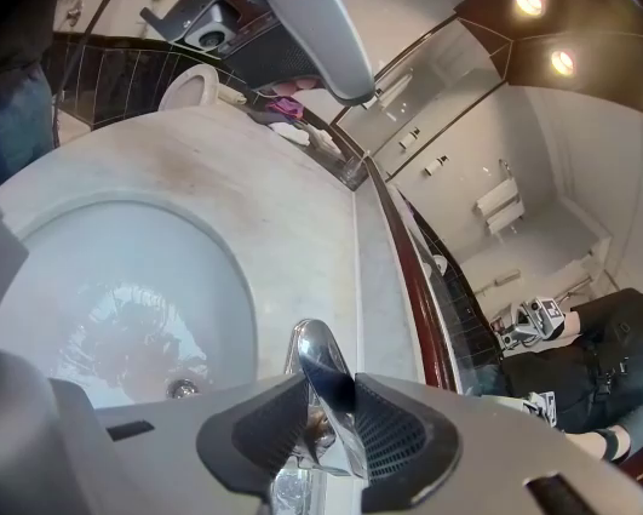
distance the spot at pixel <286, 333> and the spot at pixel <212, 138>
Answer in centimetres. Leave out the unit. 44.7
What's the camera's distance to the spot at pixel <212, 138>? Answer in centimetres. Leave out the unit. 35.5
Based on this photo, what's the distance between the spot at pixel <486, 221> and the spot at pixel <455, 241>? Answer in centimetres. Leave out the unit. 31.3
